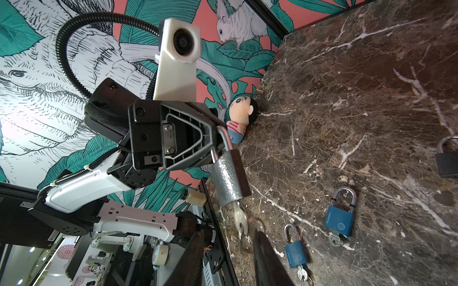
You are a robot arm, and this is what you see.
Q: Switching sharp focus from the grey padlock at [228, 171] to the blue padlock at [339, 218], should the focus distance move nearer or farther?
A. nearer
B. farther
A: B. farther
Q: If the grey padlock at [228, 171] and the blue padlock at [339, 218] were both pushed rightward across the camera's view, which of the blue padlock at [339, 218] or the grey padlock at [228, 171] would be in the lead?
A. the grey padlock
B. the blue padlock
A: B. the blue padlock
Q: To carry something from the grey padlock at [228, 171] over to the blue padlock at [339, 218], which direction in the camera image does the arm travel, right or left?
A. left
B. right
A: B. right
